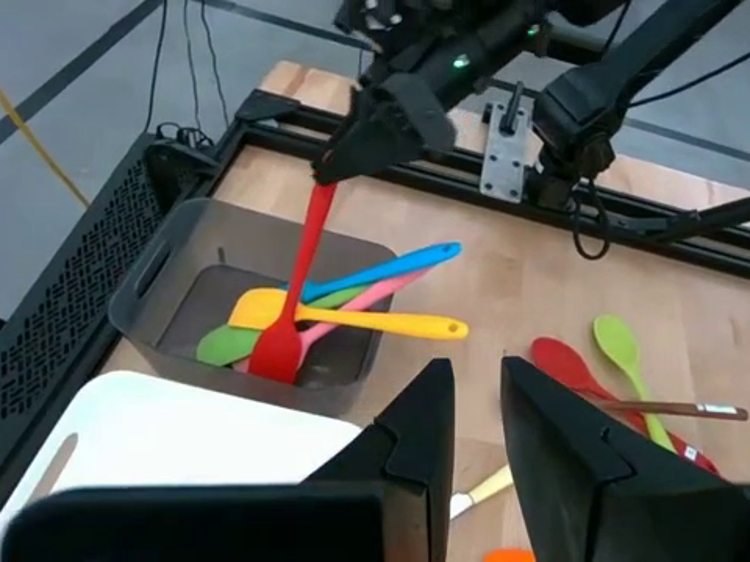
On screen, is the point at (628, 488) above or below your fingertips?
The point at (628, 488) appears below the fingertips in the picture.
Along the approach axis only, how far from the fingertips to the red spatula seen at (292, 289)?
About 10.6 inches along the axis.
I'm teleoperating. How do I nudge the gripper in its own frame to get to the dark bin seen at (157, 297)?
Go 9.3 inches left, 3.8 inches down and 11.6 inches forward.
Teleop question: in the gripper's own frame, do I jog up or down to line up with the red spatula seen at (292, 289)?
It's down.
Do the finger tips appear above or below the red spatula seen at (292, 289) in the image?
The finger tips appear below the red spatula seen at (292, 289) in the image.
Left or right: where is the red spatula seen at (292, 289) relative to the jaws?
It's left for the red spatula seen at (292, 289).
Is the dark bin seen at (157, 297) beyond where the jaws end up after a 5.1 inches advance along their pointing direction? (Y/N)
Y.
